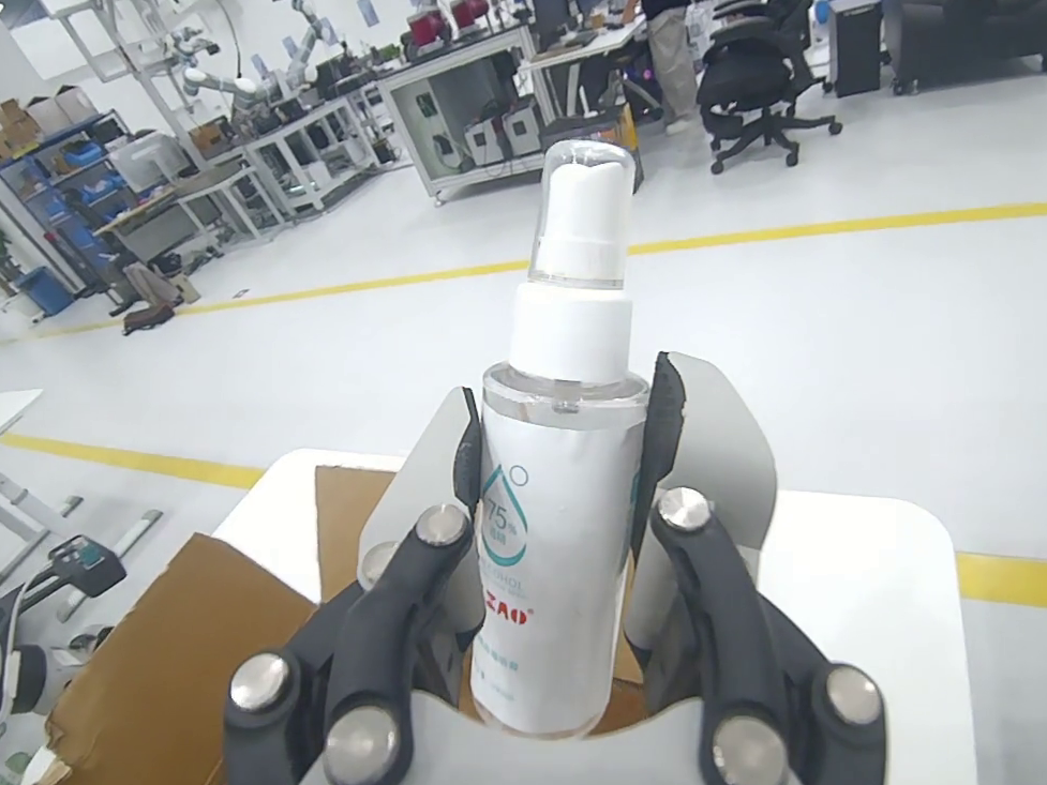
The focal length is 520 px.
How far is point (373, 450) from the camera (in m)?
1.88
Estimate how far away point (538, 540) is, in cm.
11.4
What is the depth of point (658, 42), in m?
3.03
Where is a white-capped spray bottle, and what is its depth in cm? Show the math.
Location: (566, 406)
Edges: (483, 435), (641, 442)
Span in pixels = sqrt((641 - 483)**2 + (442 - 435)**2) = 158 px
Real span ~ 3.5 cm
Distance = focal length * real span / span in pixels = 520 * 3.5 / 158 = 11.5 cm
